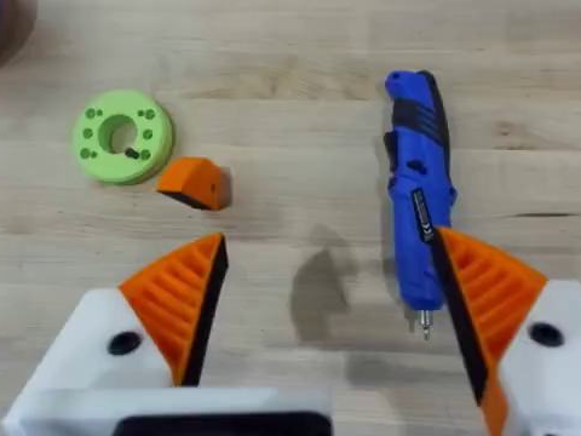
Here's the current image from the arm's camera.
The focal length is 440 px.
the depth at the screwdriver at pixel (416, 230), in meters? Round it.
0.34 meters.
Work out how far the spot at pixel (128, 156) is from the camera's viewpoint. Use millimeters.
411 millimeters.
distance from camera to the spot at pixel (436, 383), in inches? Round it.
14 inches.
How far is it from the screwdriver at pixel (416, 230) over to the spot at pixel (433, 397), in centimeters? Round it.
14 centimeters.
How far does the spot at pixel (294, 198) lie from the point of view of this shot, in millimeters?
406 millimeters.
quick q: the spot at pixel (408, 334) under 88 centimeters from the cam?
Yes.
